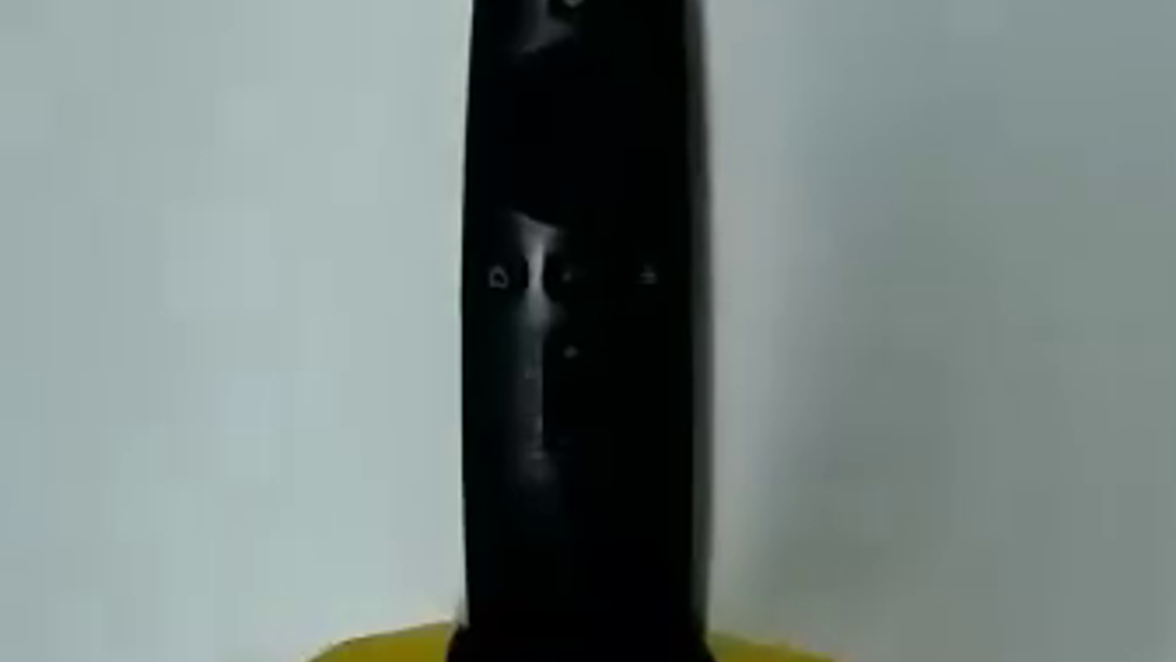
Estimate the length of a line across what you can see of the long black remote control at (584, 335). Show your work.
True size ≈ 3.5 cm
Edge pixels: (464, 338), (692, 334)
Size in the image = √((692 - 464)² + (338 - 334)²) = 228 px
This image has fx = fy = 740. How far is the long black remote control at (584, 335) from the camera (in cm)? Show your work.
Depth = focal length × true size / size in the image = 740 × 3.5 / 228 = 11.4 cm
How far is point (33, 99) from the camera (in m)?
0.147
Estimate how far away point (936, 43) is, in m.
0.137
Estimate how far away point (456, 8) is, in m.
0.142
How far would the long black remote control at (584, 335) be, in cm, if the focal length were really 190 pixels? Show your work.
Depth = focal length × true size / size in the image = 190 × 3.5 / 228 = 2.9 cm
